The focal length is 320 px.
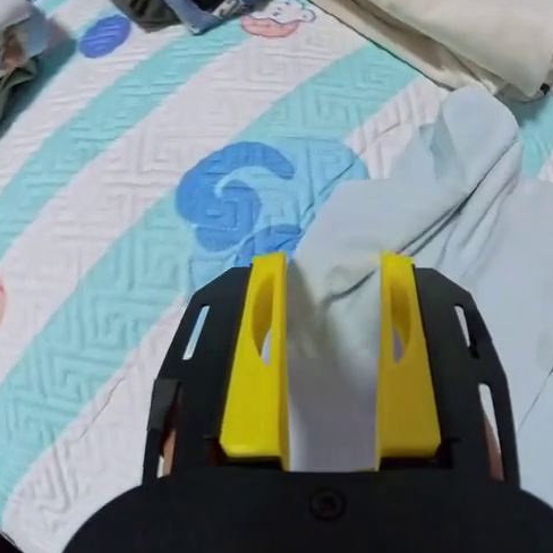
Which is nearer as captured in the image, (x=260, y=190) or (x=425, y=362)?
(x=425, y=362)

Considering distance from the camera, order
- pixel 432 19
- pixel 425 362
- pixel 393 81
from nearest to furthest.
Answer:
pixel 425 362 < pixel 432 19 < pixel 393 81

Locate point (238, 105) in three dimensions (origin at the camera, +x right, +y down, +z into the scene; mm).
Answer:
(-35, -138, 240)

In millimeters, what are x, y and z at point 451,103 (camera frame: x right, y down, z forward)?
(131, -135, 198)

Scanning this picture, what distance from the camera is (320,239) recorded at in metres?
0.203

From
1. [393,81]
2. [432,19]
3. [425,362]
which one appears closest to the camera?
[425,362]

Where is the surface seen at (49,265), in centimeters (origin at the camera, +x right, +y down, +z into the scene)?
(-18.4, -0.6, 22.6)

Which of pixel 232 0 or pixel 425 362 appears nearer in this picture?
pixel 425 362

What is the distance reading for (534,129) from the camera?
20.9 centimetres

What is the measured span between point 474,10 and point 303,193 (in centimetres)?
19.7

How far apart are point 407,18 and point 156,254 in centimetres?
26.5

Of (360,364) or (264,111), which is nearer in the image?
(360,364)

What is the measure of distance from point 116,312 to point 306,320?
0.136 m

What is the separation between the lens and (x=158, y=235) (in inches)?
8.88

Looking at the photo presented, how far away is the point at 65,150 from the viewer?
24.5cm

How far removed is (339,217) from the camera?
20.5 cm

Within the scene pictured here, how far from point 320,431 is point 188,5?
375 mm

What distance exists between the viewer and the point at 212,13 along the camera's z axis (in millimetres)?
246

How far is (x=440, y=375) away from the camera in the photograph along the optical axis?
6.9cm

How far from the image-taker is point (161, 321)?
21.5cm

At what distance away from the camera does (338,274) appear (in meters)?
0.194

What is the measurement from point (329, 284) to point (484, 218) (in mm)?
123

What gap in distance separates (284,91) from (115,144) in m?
0.150
